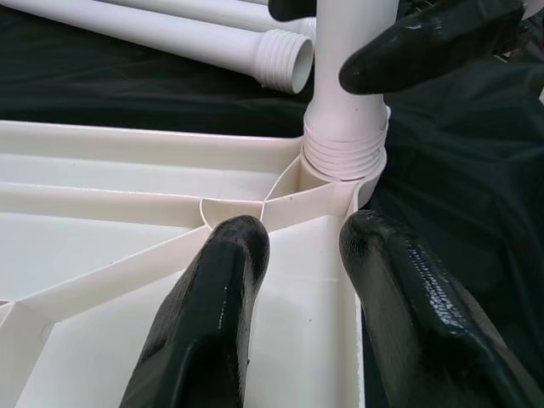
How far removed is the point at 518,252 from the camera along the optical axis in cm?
18.9

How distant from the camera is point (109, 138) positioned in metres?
0.214

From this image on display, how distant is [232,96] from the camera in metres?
0.267

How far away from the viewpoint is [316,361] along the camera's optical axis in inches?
5.81

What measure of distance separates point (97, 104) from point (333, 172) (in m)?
0.193

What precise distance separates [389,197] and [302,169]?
55 mm

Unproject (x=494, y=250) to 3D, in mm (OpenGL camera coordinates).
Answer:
(117, -27, -187)

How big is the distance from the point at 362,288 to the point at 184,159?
163 millimetres

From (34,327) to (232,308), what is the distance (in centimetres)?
14.1

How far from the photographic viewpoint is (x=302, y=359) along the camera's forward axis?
14.9cm

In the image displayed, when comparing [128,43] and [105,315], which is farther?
[128,43]

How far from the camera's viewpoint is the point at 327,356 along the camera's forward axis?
0.149 metres

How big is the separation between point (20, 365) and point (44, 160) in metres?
0.132

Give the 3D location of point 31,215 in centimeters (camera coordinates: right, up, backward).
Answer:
(-14.5, -0.9, -20.3)

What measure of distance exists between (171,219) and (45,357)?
8.4 cm

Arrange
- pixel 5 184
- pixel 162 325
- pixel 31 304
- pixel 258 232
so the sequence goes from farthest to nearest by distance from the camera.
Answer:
pixel 5 184, pixel 31 304, pixel 258 232, pixel 162 325

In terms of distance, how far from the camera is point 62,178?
215 millimetres

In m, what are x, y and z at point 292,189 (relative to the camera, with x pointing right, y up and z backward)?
(0.009, 0.007, -0.208)

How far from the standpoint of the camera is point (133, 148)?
8.49 inches

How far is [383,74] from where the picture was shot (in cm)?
13.5

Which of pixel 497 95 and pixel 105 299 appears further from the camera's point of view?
pixel 497 95

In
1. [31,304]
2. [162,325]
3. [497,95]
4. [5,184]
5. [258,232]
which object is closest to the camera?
[162,325]

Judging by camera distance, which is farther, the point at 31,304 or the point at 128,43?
the point at 128,43
